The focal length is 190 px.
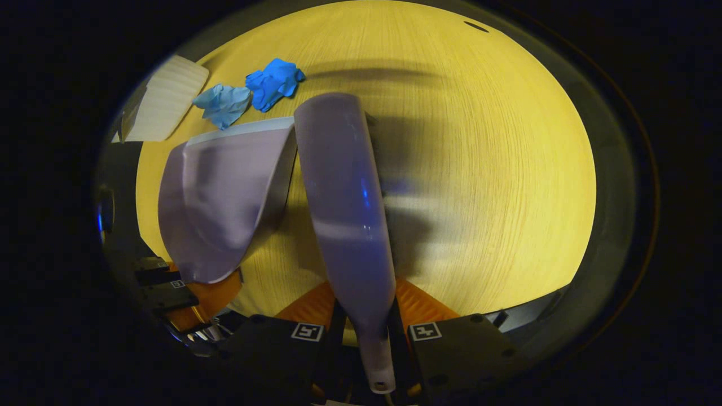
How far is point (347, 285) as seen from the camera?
0.291 ft

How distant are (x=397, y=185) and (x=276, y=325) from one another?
117 millimetres

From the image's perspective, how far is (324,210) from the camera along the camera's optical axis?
0.270 ft

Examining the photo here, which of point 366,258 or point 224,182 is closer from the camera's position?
point 366,258

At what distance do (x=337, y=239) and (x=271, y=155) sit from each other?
105 mm

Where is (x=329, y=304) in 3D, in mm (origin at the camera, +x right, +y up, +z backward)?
(-16, -54, -95)

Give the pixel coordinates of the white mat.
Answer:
(165, 97)

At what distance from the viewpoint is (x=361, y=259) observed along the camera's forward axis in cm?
8.4

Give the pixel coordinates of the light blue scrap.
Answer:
(223, 104)

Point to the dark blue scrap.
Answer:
(274, 82)

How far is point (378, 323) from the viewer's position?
9.2 centimetres

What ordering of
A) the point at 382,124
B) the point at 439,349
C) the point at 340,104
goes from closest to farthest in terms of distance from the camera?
the point at 439,349 < the point at 340,104 < the point at 382,124

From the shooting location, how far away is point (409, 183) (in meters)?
0.118

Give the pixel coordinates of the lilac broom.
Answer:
(347,197)

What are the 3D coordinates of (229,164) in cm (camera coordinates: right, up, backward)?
(-12.4, 6.1, -14.1)

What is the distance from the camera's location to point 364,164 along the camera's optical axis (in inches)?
3.10

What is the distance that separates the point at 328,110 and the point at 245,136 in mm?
112

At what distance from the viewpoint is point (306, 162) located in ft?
0.264

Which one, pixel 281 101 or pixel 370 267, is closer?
pixel 370 267

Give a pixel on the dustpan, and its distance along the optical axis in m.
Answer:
(220, 192), 0.150 m

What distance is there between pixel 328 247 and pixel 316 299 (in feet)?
0.140

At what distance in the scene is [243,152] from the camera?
136 millimetres
